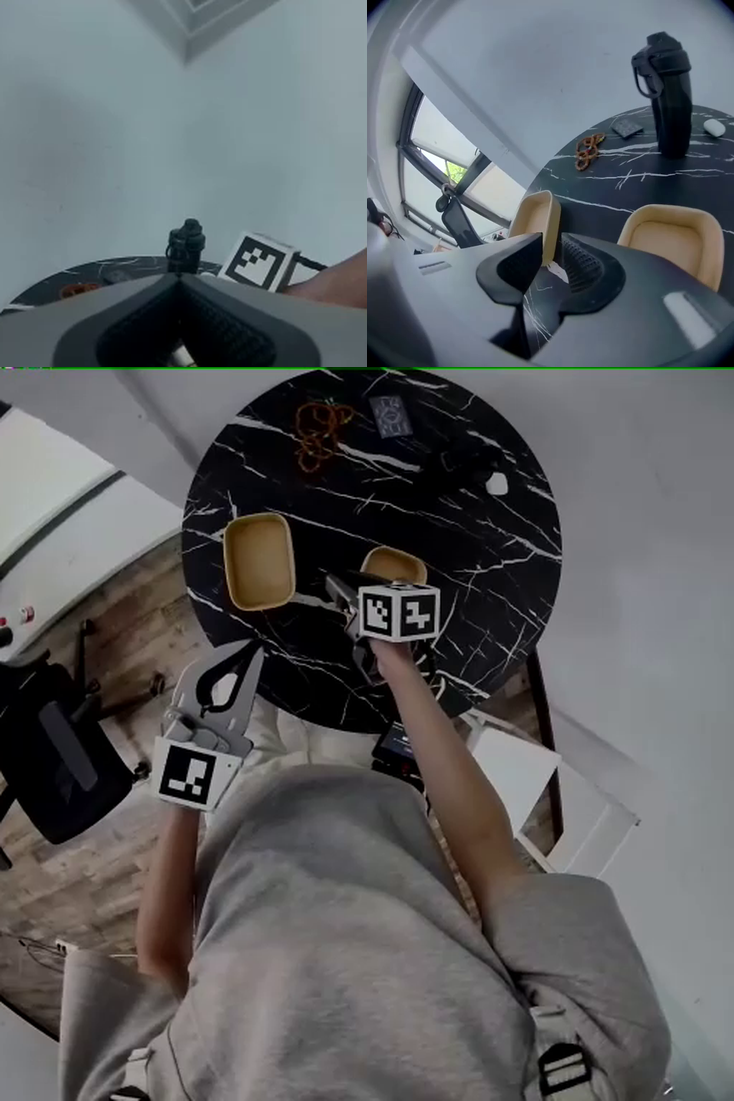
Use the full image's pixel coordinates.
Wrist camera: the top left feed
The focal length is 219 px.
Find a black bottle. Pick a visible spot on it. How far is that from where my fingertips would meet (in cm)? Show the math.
Where the fingertips would meet: at (192, 267), depth ~ 11.0 cm
Black bottle: at (186, 245), depth ~ 47.5 cm
Ahead = object depth - fingertip depth = 47.5 - 11.0 = 36.5 cm
Right of the fingertips ~ 1.4 cm
Down from the fingertips ~ 12.3 cm
Distance = sqrt(ahead**2 + right**2 + down**2) = sqrt(36.5**2 + 1.4**2 + 12.3**2) = 38.5 cm
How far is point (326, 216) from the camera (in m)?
0.817
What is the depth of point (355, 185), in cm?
76.9
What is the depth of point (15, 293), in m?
0.417
